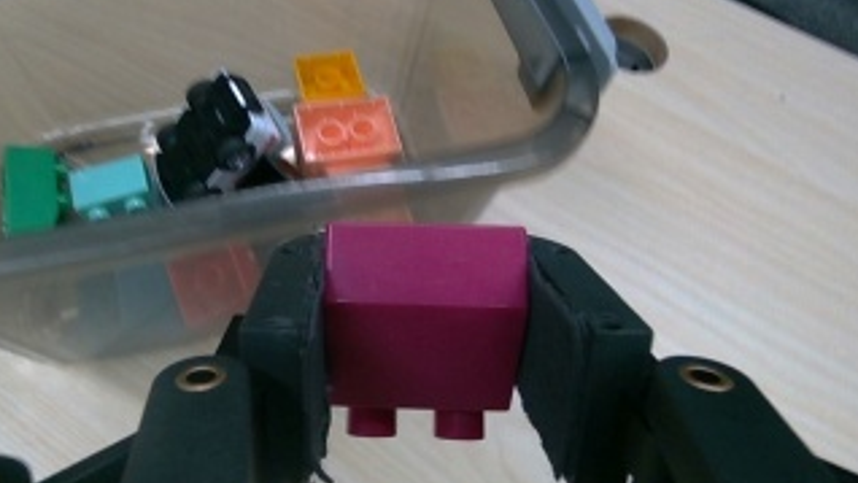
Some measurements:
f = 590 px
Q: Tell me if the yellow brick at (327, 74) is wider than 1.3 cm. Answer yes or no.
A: yes
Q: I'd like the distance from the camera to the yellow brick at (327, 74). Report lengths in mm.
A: 304 mm
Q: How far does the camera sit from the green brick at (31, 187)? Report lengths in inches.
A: 9.8 in
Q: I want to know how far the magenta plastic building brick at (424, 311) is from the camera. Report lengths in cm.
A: 9.3 cm
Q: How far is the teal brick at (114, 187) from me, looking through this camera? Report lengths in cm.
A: 25.0 cm
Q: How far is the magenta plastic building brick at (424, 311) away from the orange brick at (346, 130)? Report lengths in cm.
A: 21.0 cm
